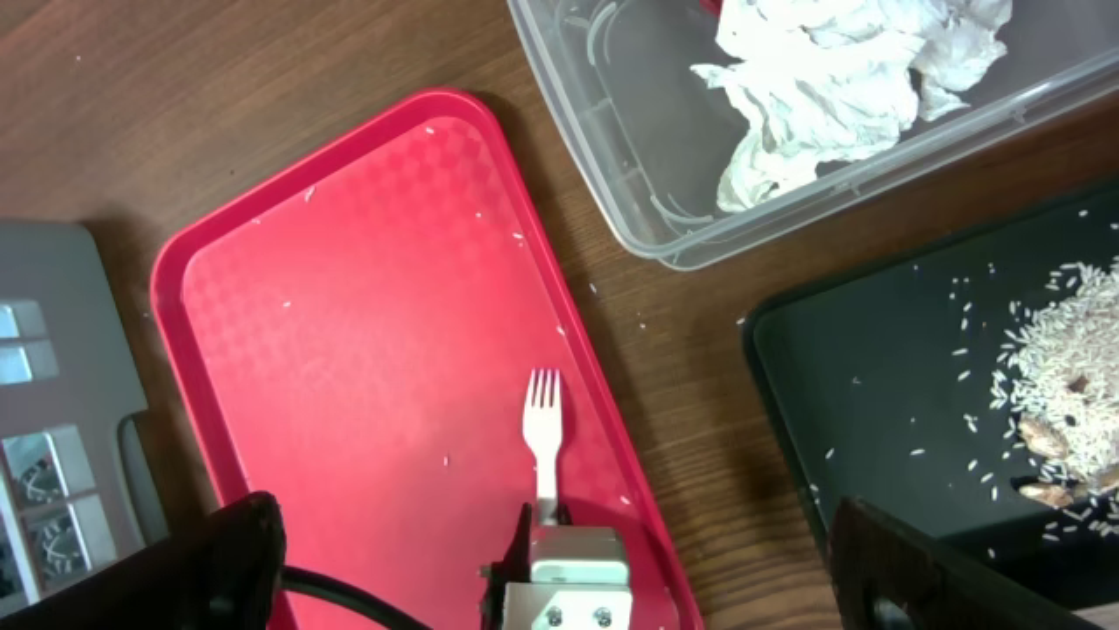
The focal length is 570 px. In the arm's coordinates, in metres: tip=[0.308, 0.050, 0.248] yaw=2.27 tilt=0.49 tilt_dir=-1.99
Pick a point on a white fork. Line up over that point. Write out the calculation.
White fork: at (546, 387)
Spot straight below the gripper: (653, 372)
Offset right in the image ≈ -0.066 m
Offset up in the image ≈ -0.010 m
Image right, in the arm's axes = (cos(yaw), sin(yaw)) = (cos(2.27), sin(2.27)) = (-0.644, 0.765)
Image up, in the arm's axes = (-sin(yaw), cos(yaw)) = (-0.765, -0.644)
Move = offset right · image right + offset up · image up = -0.066 · (-0.644, 0.765) + (-0.010) · (-0.765, -0.644) = (0.050, -0.044) m
Goal = tip + move = (0.308, 0.050) + (0.050, -0.044) = (0.358, 0.006) m
Distance to move = √(0.050² + (-0.044)²) = 0.067 m
Lined up to begin with (within 0.02 m)? 0.067 ≥ 0.02, so no
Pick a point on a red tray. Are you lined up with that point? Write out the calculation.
Red tray: at (362, 300)
Spot straight below the gripper: (653, 372)
Offset right in the image ≈ -0.199 m
Offset up in the image ≈ 0.046 m
Image right, in the arm's axes = (cos(yaw), sin(yaw)) = (cos(2.27), sin(2.27)) = (-0.644, 0.765)
Image up, in the arm's axes = (-sin(yaw), cos(yaw)) = (-0.765, -0.644)
Move = offset right · image right + offset up · image up = -0.199 · (-0.644, 0.765) + 0.046 · (-0.765, -0.644) = (0.093, -0.182) m
Goal = tip + move = (0.308, 0.050) + (0.093, -0.182) = (0.401, -0.132) m
Distance to move = √(0.093² + (-0.182)²) = 0.204 m
Lined up (within 0.02 m)? 0.204 ≥ 0.02, so no
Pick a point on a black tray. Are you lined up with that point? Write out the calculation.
Black tray: at (852, 340)
Spot straight below the gripper: (653, 372)
Offset right in the image ≈ 0.111 m
Offset up in the image ≈ 0.022 m
Image right, in the arm's axes = (cos(yaw), sin(yaw)) = (cos(2.27), sin(2.27)) = (-0.644, 0.765)
Image up, in the arm's axes = (-sin(yaw), cos(yaw)) = (-0.765, -0.644)
Move = offset right · image right + offset up · image up = 0.111 · (-0.644, 0.765) + 0.022 · (-0.765, -0.644) = (-0.088, 0.071) m
Goal = tip + move = (0.308, 0.050) + (-0.088, 0.071) = (0.220, 0.121) m
Distance to move = √((-0.088)² + 0.071²) = 0.113 m
Lined up (within 0.02 m)? 0.113 ≥ 0.02, so no
